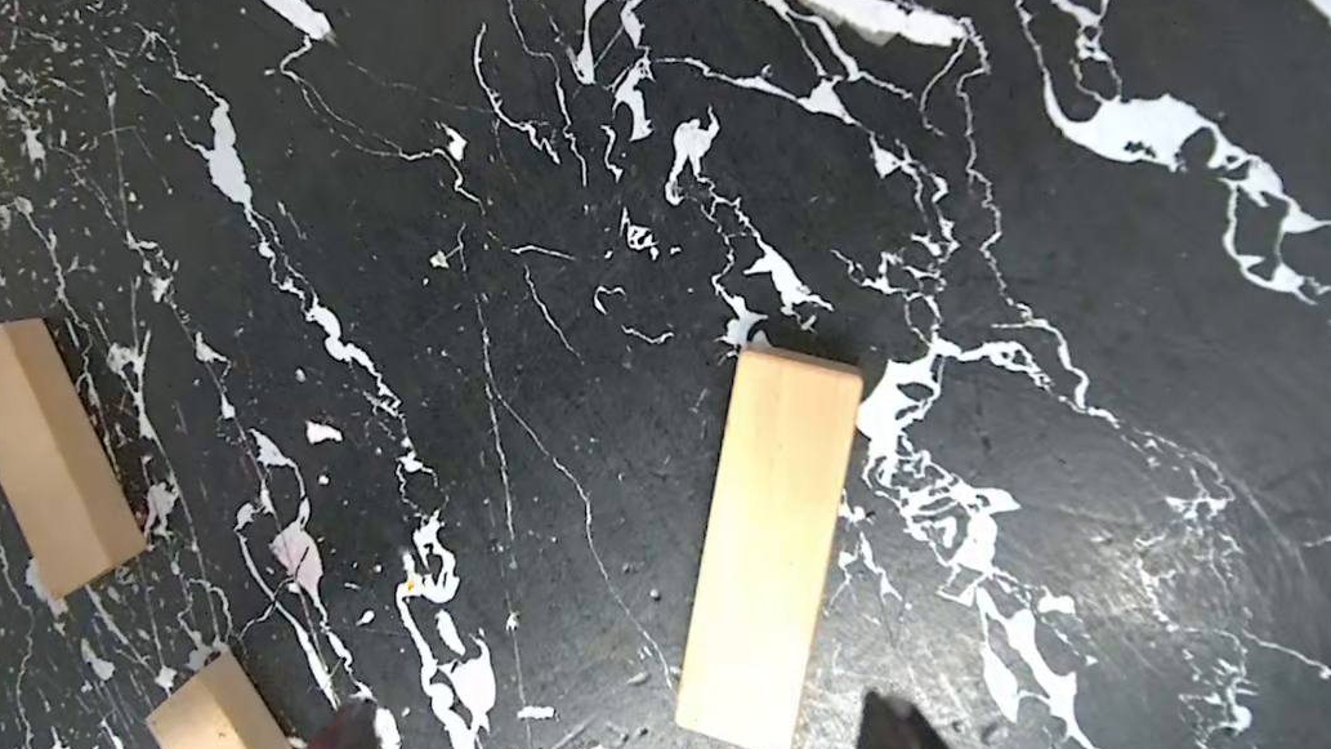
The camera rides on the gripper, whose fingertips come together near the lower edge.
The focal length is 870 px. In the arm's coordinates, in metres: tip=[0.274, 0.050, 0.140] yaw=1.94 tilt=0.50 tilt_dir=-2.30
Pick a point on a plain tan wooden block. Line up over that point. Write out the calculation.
Plain tan wooden block: at (790, 415)
Where the gripper would land: (752, 467)
Gap right in the picture ≈ 0.009 m
Gap up in the picture ≈ 0.012 m
Picture right, in the arm's axes = (cos(yaw), sin(yaw)) = (cos(1.94), sin(1.94)) = (-0.361, 0.933)
Picture up, in the arm's axes = (-sin(yaw), cos(yaw)) = (-0.933, -0.361)
Move = gap right × picture right + gap up × picture up = 0.009 × (-0.361, 0.933) + 0.012 × (-0.933, -0.361) = (-0.014, 0.004) m
New position = tip + move = (0.274, 0.050) + (-0.014, 0.004) = (0.260, 0.054) m
Distance to move = √((-0.014)² + 0.004²) = 0.015 m
Lined up to begin with (within 0.02 m)? 0.015 < 0.02, so yes
